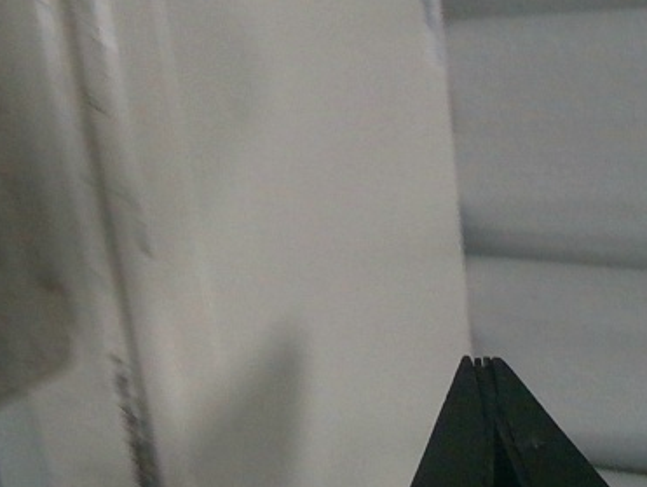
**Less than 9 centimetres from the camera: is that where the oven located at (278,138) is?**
No

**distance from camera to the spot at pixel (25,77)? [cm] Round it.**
The depth is 11 centimetres.

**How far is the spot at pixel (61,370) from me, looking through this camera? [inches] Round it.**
5 inches.

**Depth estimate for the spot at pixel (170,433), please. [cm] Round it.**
It's about 12 centimetres away.

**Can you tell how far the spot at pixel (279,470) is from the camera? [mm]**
Maybe 146 millimetres.

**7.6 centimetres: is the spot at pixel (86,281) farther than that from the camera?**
Yes

